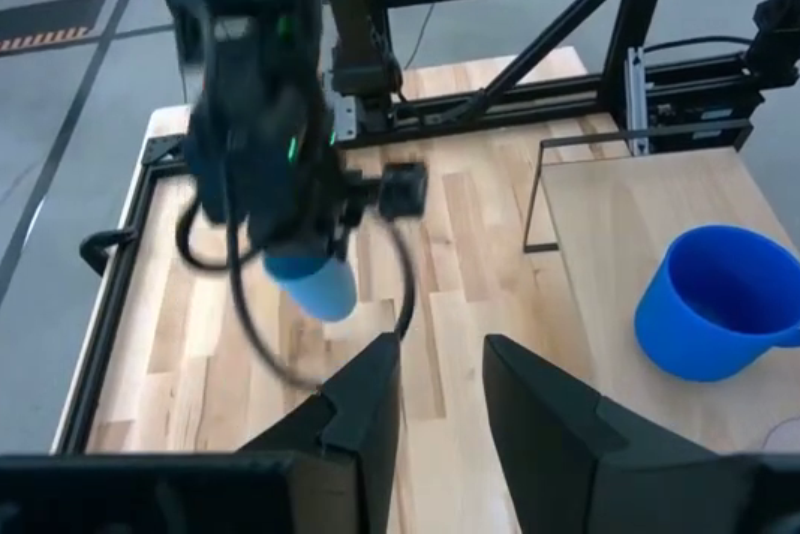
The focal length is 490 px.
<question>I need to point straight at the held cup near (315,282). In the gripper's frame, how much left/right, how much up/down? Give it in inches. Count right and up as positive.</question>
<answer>[-3.4, -4.3]</answer>
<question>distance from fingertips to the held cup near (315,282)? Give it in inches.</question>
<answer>13.7</answer>
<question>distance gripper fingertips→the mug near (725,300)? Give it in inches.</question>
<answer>13.9</answer>
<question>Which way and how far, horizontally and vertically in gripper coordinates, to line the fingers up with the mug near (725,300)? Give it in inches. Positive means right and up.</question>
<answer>[9.4, -3.6]</answer>
